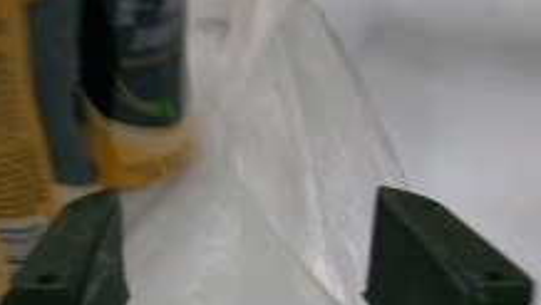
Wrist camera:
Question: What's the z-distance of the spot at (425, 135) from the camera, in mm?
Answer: 284 millimetres

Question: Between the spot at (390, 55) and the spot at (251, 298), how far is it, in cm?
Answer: 19.0 centimetres

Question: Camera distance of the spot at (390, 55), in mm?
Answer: 332 millimetres

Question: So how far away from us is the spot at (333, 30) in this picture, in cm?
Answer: 34.2 centimetres

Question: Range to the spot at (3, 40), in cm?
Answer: 11.4 centimetres

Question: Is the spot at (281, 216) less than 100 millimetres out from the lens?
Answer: no

